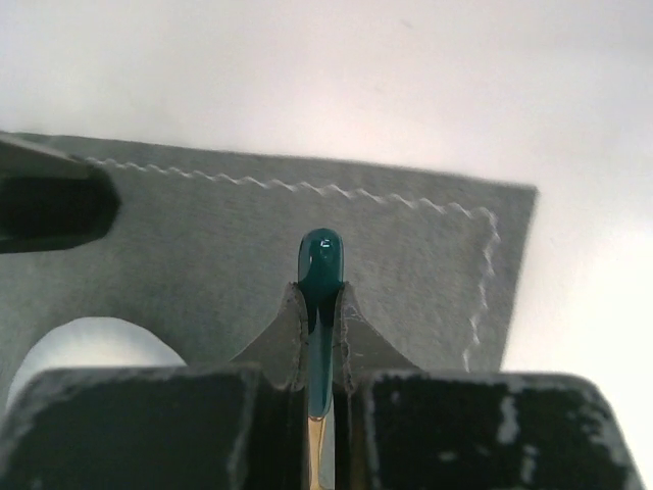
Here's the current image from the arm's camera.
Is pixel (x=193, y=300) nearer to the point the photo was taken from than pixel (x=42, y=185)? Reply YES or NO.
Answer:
NO.
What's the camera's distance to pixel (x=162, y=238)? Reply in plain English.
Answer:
Seen from the camera, pixel (x=162, y=238) lies at a depth of 325 mm.
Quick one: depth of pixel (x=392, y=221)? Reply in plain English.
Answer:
Looking through the camera, pixel (x=392, y=221) is about 269 mm away.
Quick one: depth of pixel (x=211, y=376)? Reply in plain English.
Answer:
The distance from the camera to pixel (x=211, y=376) is 37 mm.
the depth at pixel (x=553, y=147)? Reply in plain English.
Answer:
The estimated depth of pixel (x=553, y=147) from the camera is 241 mm.
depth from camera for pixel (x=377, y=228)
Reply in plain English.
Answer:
In this image, the depth of pixel (x=377, y=228) is roughly 272 mm.
